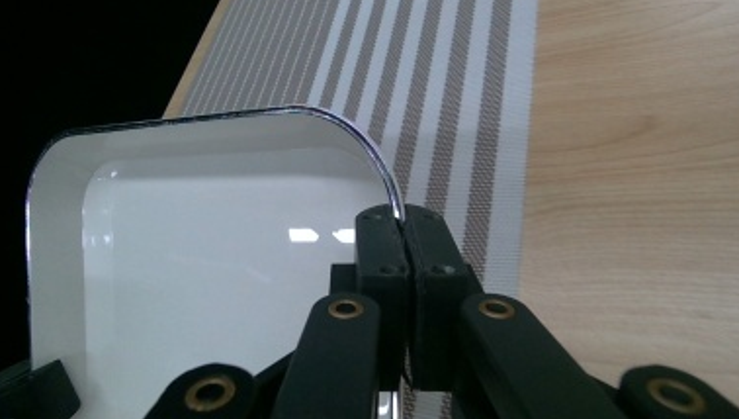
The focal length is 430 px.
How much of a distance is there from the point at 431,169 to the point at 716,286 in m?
0.128

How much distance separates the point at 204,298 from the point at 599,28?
0.749 ft

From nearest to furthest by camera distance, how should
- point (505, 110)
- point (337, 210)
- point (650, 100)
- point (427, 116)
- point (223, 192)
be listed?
point (337, 210) < point (223, 192) < point (650, 100) < point (505, 110) < point (427, 116)

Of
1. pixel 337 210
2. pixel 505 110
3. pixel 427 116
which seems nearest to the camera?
pixel 337 210

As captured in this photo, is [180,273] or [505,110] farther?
[505,110]

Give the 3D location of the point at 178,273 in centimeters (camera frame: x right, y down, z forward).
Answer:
(-7.6, 2.5, 16.6)

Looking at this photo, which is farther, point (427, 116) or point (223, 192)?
point (427, 116)

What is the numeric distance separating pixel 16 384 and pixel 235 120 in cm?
12.8

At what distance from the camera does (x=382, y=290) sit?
7.8cm

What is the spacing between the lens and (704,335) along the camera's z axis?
0.147 meters

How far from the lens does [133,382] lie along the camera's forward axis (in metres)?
0.163

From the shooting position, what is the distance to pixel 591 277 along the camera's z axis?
171mm

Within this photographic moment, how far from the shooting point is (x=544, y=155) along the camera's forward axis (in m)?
0.202

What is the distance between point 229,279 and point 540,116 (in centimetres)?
16.5

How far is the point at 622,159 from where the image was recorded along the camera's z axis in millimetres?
185

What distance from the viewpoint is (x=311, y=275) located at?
0.142 meters

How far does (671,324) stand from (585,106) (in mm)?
104

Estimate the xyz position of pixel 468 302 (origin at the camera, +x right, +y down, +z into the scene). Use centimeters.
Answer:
(1.7, 1.6, 7.4)

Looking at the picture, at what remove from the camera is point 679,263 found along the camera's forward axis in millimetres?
159

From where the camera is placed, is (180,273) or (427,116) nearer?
(180,273)

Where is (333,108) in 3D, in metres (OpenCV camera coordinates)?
(-0.024, -0.068, 0.286)

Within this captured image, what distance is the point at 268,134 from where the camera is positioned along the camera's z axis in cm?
14.3

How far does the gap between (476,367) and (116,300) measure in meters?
0.163
